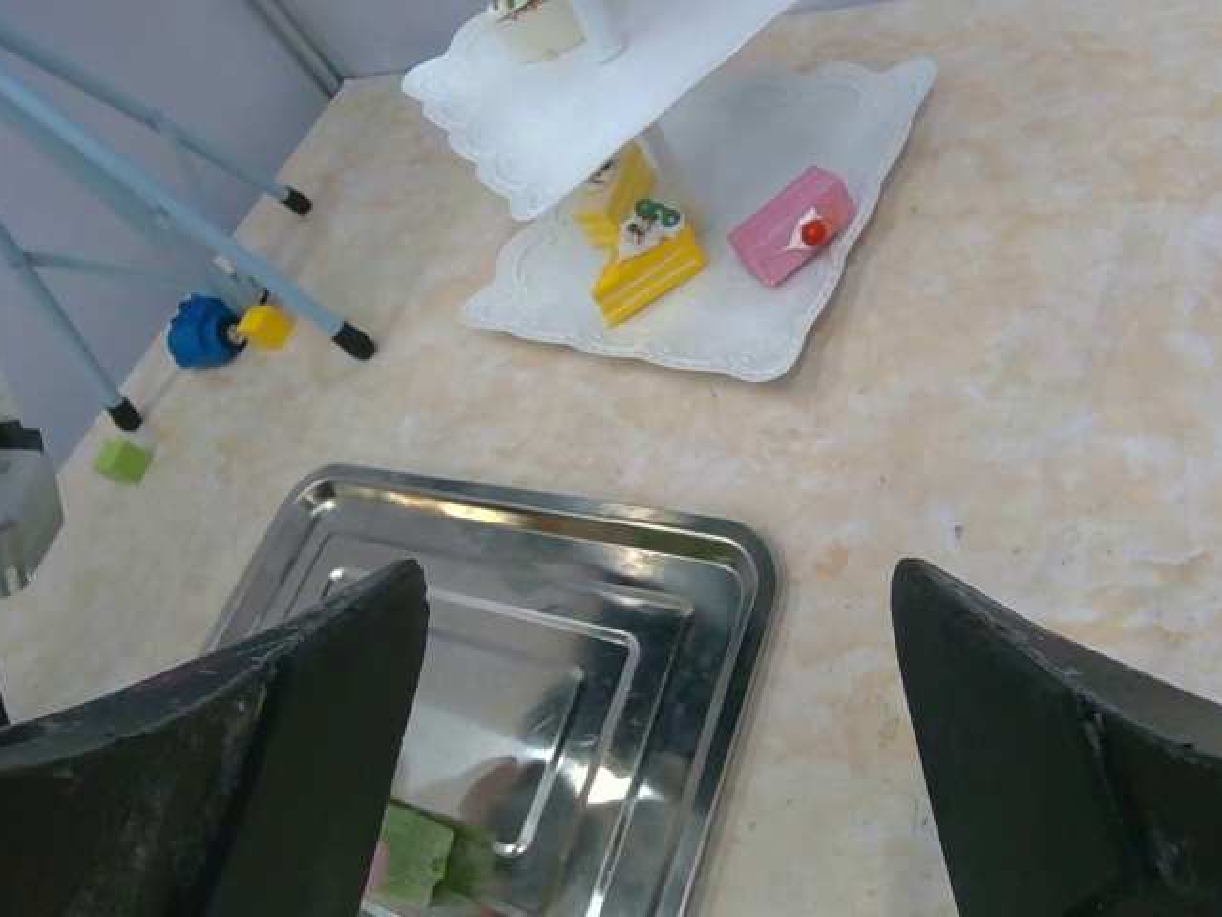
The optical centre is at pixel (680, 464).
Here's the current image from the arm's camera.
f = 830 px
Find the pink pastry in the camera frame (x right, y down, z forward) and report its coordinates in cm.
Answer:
[6.9, -13.4, 45.1]
